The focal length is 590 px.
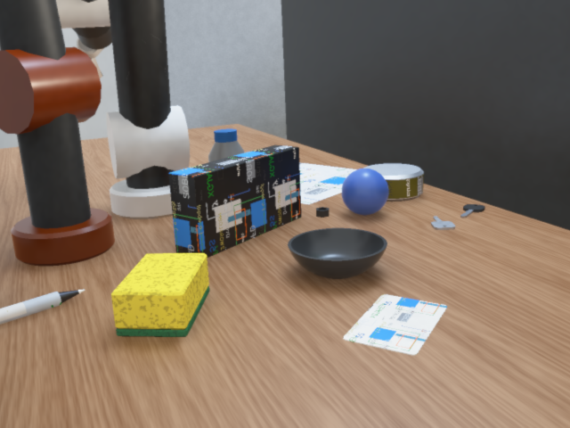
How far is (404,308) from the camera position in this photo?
1.559 ft

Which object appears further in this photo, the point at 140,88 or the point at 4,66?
the point at 140,88

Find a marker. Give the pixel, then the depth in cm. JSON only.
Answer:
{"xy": [12, 312], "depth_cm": 47.3}

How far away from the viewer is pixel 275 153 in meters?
0.671

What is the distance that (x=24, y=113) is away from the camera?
0.555m

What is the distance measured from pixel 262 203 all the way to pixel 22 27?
0.301m

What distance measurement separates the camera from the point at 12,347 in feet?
1.428

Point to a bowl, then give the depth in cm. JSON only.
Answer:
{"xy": [337, 249], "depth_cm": 58.6}

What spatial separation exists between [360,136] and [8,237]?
812mm

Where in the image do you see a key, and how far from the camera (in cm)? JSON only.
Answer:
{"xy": [442, 225], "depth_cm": 66.9}

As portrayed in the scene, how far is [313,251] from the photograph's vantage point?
0.580m

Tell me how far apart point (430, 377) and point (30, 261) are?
420 mm

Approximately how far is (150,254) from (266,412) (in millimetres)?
212

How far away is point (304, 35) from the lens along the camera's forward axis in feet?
4.879

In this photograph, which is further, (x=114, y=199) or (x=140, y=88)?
(x=114, y=199)

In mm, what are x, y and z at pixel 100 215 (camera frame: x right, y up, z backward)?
(-206, -1, -648)

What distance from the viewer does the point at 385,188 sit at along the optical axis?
706 mm

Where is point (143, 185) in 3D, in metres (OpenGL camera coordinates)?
(-0.183, 0.036, -0.759)

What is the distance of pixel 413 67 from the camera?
109.5 centimetres

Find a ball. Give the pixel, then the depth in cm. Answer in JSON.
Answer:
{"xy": [364, 192], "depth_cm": 69.6}
